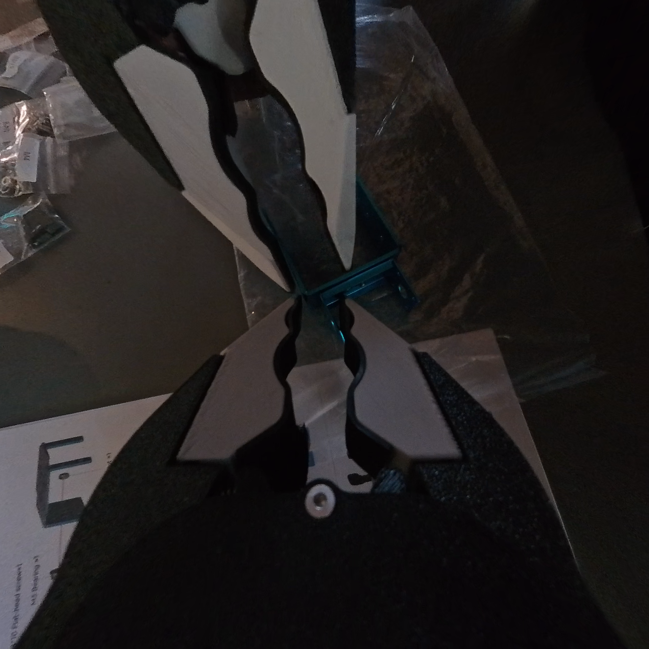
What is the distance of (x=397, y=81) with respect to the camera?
19.8cm

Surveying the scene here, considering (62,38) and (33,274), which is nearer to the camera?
(62,38)

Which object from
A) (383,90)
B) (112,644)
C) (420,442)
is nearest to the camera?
(112,644)

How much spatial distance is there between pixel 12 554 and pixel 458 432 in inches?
8.46

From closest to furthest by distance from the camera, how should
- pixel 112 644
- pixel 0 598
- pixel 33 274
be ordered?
pixel 112 644 → pixel 0 598 → pixel 33 274

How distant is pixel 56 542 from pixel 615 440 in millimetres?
282

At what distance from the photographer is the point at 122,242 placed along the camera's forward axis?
17.5 centimetres

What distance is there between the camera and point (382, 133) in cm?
18.8

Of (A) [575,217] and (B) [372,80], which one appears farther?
(B) [372,80]

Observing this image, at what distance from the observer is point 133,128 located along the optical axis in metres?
0.099

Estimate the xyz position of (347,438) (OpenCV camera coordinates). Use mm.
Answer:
(7, 33, 80)

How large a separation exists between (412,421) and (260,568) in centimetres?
4.5

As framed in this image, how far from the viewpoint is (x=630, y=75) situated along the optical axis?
6.84 inches

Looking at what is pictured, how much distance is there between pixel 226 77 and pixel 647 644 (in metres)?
0.306

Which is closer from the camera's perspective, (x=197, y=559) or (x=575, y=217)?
(x=197, y=559)

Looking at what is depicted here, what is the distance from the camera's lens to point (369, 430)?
6.9cm

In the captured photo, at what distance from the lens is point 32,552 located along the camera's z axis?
0.133 m

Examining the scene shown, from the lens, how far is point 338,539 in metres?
0.047

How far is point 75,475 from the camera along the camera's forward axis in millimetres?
141

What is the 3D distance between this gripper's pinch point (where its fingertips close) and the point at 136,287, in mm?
116

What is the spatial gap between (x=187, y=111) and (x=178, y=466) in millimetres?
115

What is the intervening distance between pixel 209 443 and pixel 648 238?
9.96 inches

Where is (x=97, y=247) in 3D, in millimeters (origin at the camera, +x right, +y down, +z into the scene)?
(-145, -49, 174)

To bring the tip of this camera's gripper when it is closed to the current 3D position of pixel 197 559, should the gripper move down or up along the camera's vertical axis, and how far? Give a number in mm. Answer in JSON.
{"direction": "down", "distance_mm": 52}

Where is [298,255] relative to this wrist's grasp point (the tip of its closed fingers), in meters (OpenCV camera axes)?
(-0.016, -0.028, 0.015)

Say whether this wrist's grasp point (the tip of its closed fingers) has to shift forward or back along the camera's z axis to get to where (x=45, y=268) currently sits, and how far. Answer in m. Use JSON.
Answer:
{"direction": "forward", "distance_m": 0.019}

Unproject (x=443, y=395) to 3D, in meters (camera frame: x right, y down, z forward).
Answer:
(0.034, 0.020, 0.079)
